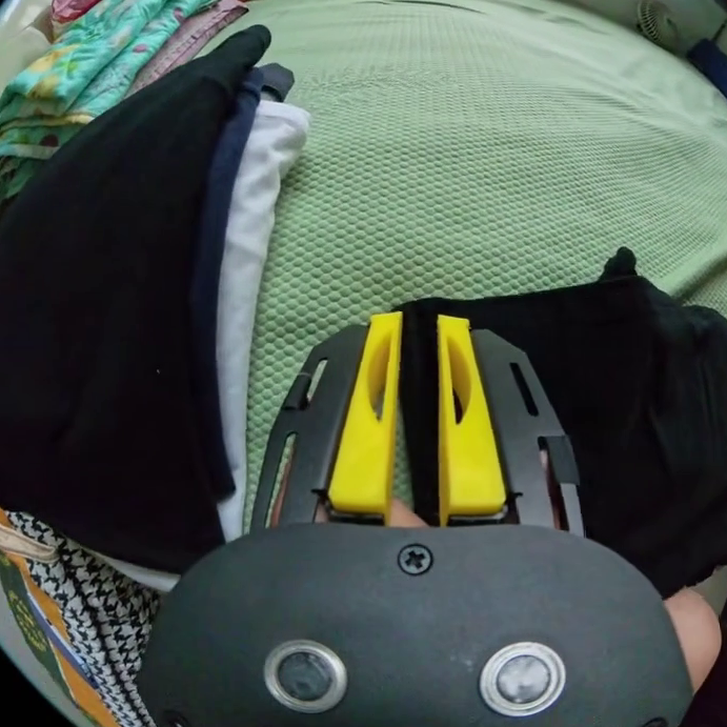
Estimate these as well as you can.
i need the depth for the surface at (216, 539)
6.1 inches
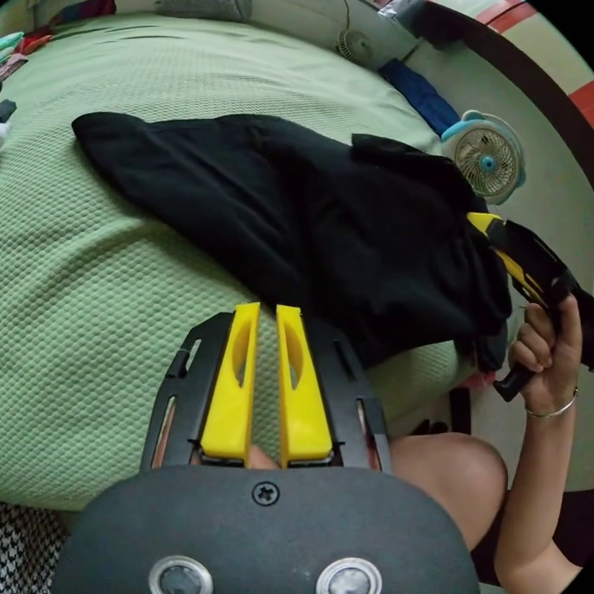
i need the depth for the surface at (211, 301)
6.8 inches
